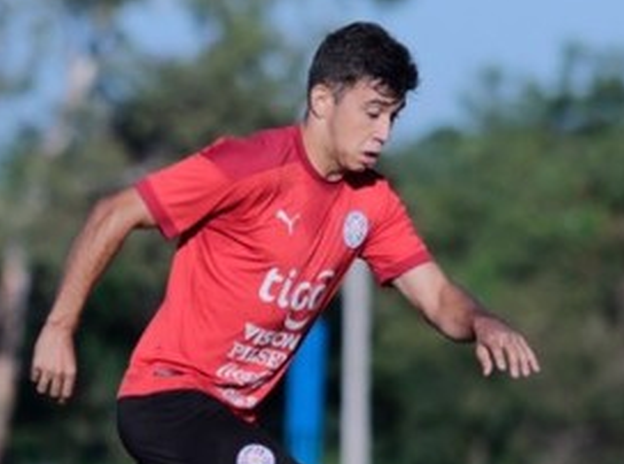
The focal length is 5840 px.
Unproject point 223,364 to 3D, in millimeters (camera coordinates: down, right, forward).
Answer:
(356, -238, 15761)

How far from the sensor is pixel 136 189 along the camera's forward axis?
15.6 m

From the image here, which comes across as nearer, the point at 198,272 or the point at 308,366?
the point at 198,272

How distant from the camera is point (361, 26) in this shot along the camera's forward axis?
630 inches

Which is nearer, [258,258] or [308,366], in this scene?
[258,258]

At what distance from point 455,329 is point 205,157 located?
3.21ft

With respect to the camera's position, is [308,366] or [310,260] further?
[308,366]

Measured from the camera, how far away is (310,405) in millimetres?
51808

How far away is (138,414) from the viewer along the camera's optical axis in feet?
51.3

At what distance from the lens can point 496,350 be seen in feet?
50.7

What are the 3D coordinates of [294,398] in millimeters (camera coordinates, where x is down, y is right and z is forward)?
(1498, -155, 52618)

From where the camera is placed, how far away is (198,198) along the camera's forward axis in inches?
610

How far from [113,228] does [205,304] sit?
24.8 inches

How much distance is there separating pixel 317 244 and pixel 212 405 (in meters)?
0.56

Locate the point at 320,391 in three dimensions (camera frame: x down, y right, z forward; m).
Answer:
(1.42, 0.07, 52.09)

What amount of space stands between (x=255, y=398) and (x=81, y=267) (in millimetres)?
1044

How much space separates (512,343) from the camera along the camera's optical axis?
50.9ft

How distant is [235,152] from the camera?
1570 cm

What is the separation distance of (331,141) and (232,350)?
2.04ft

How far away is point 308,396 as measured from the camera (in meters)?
51.6

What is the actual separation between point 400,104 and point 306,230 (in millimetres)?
469
